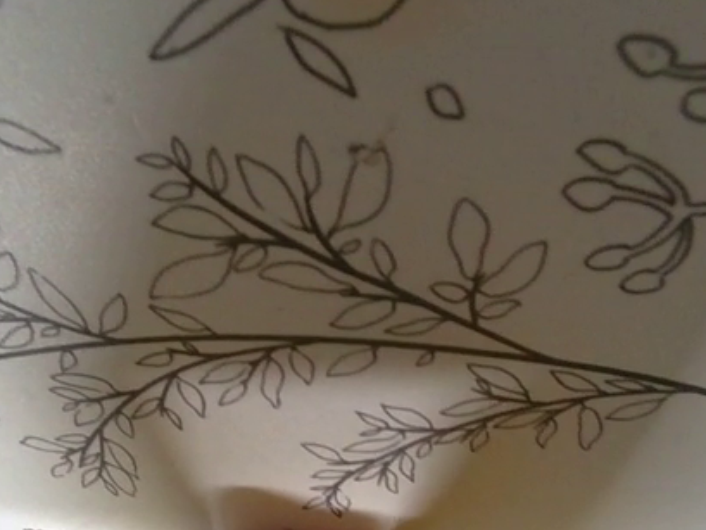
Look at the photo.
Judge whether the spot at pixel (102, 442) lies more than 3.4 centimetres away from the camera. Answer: Yes.
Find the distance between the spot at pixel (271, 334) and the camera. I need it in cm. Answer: Approx. 6.4 centimetres.
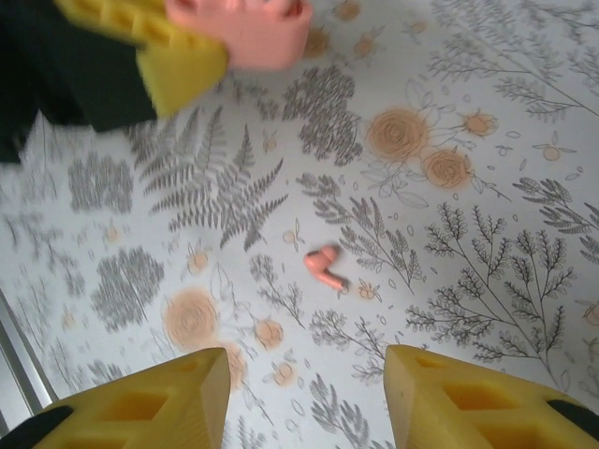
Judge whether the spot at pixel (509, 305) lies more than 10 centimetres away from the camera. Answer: Yes.
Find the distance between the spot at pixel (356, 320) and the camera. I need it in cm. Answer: Approx. 23.3 centimetres.
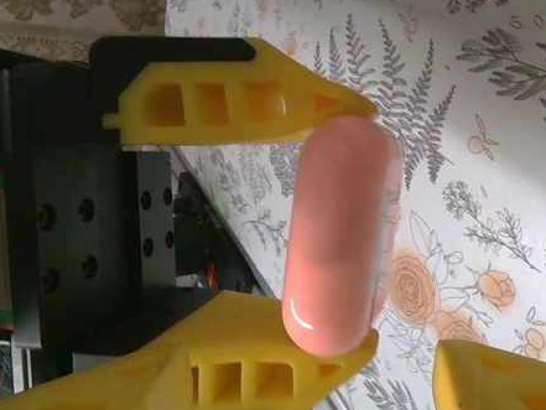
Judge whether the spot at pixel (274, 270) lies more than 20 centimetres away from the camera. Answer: Yes.
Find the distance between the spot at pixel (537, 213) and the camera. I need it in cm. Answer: Approx. 19.2 centimetres.
